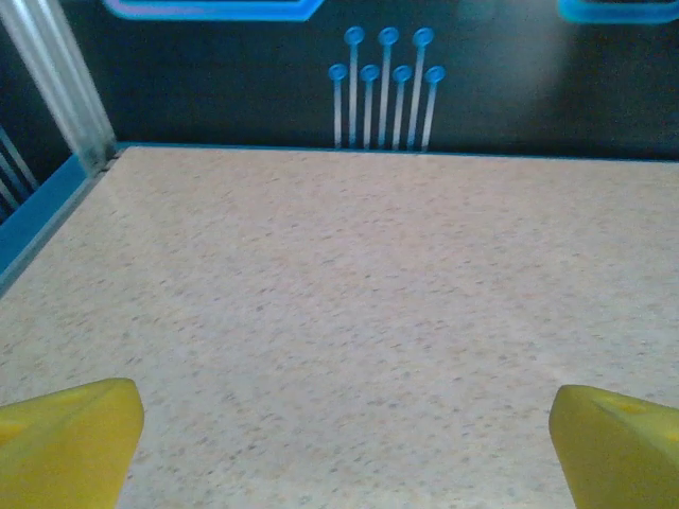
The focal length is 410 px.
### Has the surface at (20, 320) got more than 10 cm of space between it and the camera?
yep

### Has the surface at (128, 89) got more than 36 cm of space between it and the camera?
yep

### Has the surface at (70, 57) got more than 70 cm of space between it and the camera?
nope

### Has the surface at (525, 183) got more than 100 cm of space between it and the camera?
nope

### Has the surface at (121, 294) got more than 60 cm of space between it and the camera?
nope

